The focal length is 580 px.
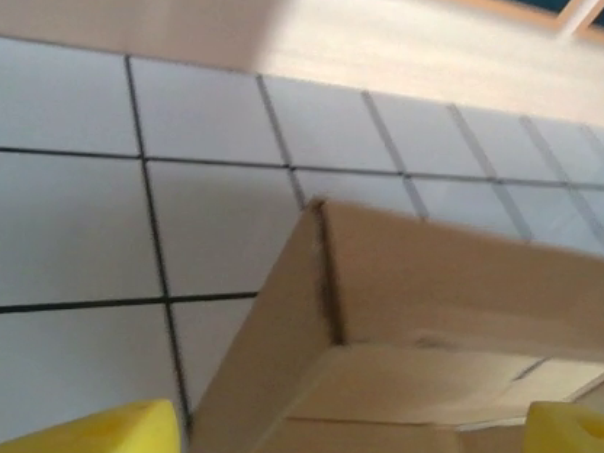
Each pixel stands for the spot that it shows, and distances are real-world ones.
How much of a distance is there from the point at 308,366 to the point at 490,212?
35.3cm

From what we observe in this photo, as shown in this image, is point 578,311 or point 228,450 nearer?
point 578,311

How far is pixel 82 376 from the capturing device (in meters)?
0.265

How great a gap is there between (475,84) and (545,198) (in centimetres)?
12.5

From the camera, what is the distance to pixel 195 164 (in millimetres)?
371

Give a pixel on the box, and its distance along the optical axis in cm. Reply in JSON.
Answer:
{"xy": [460, 304], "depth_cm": 16.1}

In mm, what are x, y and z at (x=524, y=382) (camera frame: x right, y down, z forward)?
(111, 78, 280)

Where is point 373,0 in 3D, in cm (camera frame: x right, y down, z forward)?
(5.5, -17.0, 42.8)

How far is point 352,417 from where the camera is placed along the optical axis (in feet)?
0.970

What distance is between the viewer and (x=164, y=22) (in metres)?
0.398

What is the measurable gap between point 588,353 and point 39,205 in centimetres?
27.1

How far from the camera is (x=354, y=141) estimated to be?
1.483ft

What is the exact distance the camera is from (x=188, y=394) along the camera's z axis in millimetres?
278

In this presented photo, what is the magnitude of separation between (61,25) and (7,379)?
0.236 meters

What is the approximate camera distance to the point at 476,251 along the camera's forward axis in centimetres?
17.9

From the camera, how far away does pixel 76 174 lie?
1.089 feet

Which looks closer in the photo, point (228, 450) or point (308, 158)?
point (228, 450)

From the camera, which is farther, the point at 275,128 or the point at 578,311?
the point at 275,128
